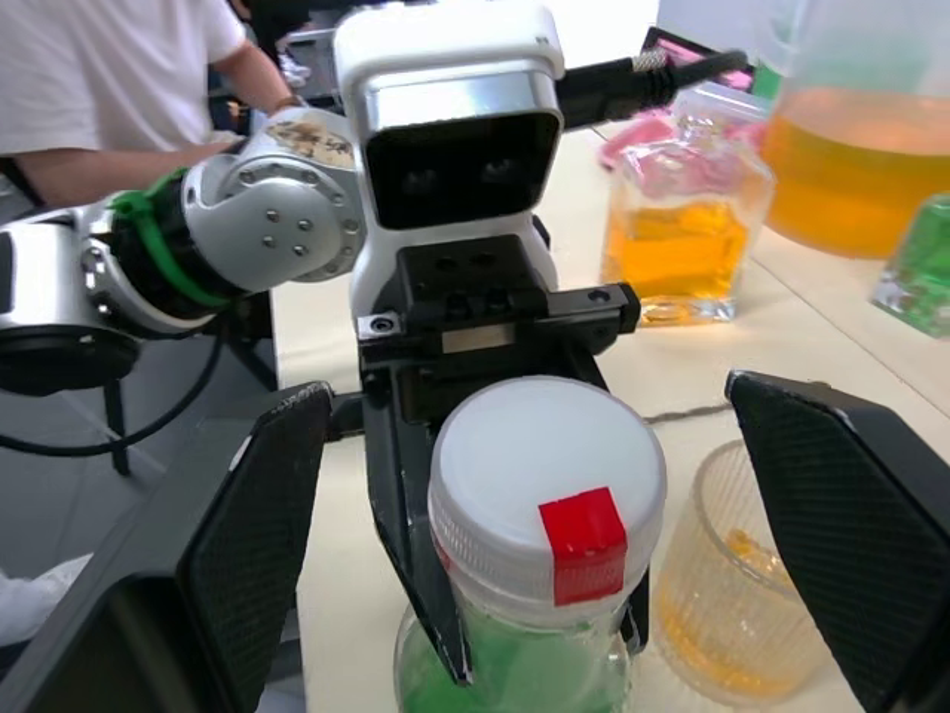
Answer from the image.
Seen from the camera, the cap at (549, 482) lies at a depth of 8 cm.
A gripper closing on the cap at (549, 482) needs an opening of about 4 cm.
